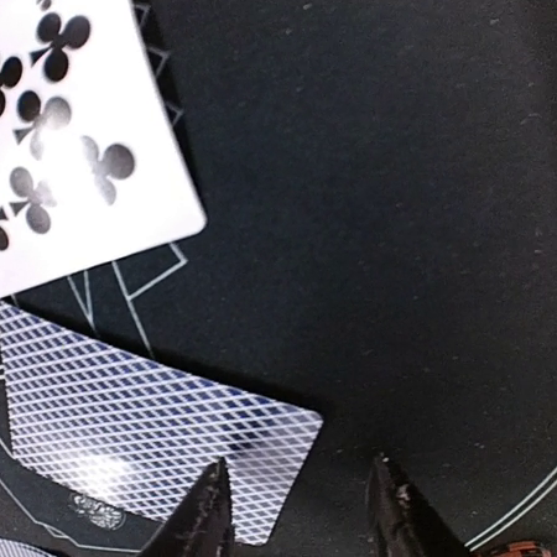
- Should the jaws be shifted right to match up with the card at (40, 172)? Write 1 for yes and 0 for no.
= 0
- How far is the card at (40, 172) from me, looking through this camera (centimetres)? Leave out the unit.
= 7.3
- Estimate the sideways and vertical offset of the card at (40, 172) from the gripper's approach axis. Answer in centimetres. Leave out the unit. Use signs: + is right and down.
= [-5.3, -7.3]
